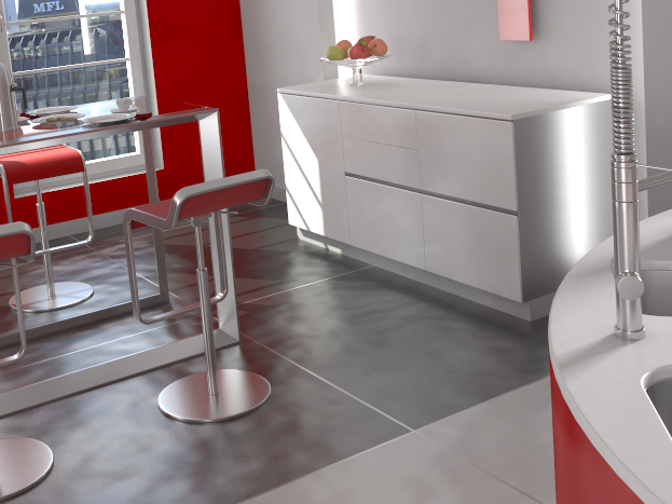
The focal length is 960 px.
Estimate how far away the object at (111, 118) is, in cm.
378.7
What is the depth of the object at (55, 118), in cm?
391.5
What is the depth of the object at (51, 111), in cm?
419.8
